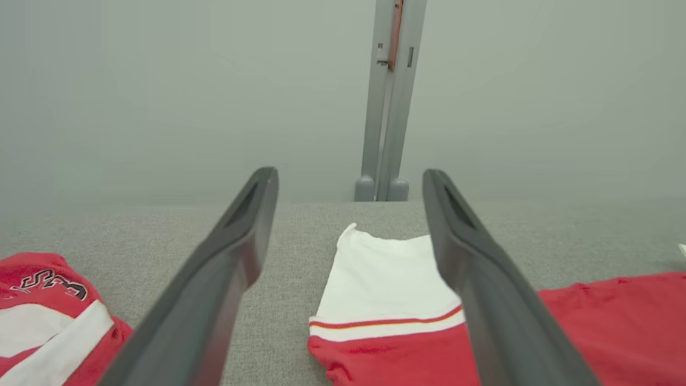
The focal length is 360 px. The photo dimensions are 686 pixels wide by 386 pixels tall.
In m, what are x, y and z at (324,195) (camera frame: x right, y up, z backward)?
(-0.037, -0.003, -0.759)

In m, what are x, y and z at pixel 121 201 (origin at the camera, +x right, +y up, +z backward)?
(-0.435, -0.016, -0.703)

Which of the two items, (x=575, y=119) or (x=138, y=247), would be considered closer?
(x=138, y=247)

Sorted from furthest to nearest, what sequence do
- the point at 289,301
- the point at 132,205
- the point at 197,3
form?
the point at 132,205 → the point at 197,3 → the point at 289,301

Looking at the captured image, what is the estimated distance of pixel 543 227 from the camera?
1.333 feet

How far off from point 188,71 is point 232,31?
0.337ft

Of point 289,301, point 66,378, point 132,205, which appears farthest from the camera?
point 132,205

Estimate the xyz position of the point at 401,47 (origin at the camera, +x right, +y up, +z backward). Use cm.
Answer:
(10.3, 25.3, -61.2)

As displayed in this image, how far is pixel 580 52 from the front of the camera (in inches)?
25.85

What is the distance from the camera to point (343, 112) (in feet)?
2.20

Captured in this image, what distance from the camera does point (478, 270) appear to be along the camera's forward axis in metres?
0.07

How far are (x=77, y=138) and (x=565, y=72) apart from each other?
913mm

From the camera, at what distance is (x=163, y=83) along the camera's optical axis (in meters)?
0.60

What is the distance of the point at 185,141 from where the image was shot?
65.9 cm

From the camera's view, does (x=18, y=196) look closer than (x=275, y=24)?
No

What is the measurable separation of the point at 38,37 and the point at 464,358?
0.72 metres

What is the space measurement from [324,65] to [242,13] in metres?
0.16

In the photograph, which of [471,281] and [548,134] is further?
[548,134]

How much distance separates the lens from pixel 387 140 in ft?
2.32

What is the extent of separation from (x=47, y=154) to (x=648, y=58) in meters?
1.16

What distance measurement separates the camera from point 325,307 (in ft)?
0.88

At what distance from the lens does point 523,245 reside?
1.203ft
